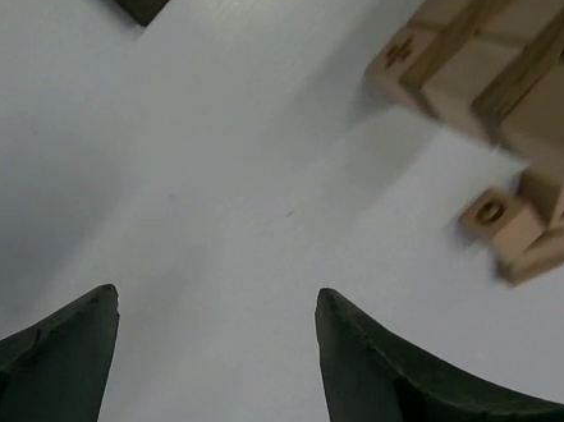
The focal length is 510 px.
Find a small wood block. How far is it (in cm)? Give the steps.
Location: (501, 219)
Edges: (479, 198), (528, 247)
Size in the image = √((528 - 479)² + (247 - 198)²) = 69 px
Actual size ≈ 4.1 cm
Depth = focal length × actual size / size in the image = 510 × 4.1 / 69 = 30.3 cm
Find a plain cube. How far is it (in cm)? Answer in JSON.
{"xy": [562, 202], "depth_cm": 29.9}
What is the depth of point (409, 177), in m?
0.29
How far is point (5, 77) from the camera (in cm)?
20.9
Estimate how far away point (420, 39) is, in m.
0.23
